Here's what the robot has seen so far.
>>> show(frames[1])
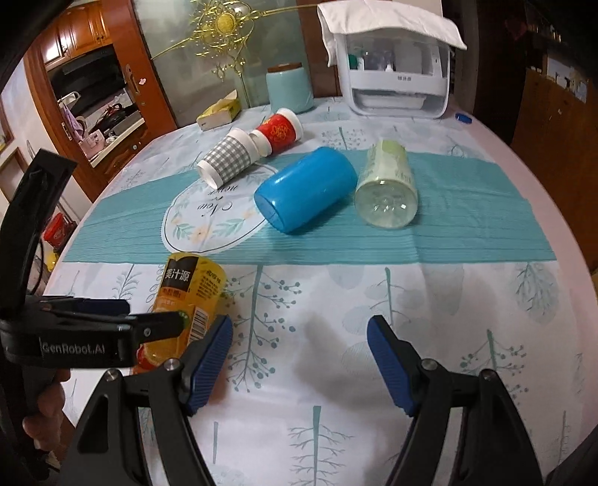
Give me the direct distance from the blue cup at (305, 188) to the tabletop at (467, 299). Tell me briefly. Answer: Straight line: 198 millimeters.
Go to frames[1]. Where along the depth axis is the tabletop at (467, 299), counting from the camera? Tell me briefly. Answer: About 175 millimeters.
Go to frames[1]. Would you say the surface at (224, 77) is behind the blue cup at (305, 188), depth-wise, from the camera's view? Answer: yes
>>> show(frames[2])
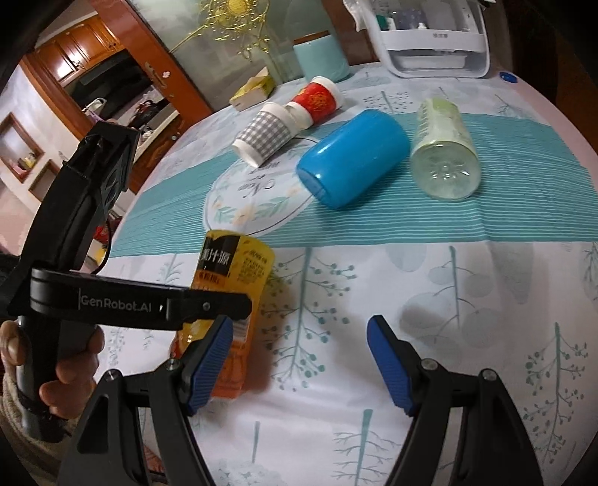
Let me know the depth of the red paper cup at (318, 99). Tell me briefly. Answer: The depth is 290 millimeters.
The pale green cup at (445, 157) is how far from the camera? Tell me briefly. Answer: It's 146 millimeters away.
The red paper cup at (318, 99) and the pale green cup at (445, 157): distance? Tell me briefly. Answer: My estimate is 235 millimeters.
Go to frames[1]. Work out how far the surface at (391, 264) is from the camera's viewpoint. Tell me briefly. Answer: 214 millimeters or so.
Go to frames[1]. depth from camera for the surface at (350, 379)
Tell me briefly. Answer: Its depth is about 159 millimeters.
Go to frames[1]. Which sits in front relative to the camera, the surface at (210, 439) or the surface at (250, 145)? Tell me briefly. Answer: Pretty sure it's the surface at (210, 439).
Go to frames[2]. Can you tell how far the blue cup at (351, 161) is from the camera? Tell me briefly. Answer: That's 183 millimeters.
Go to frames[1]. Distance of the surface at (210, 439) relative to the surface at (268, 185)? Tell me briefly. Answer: Around 251 millimeters, point to point.
